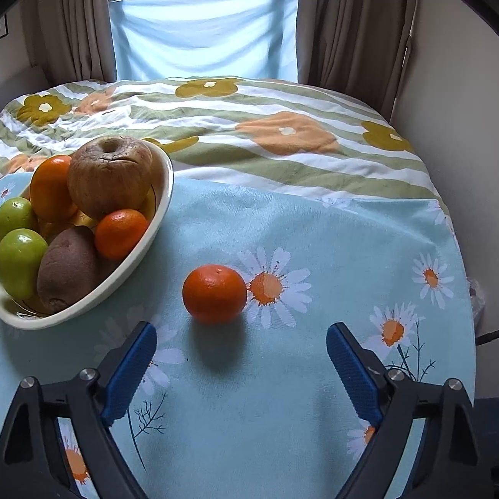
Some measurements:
required jaw opening for the large orange at (214, 293):
3.6 centimetres
distance the light-blue daisy cloth at (242, 409) to the large orange at (214, 293):
6.9 centimetres
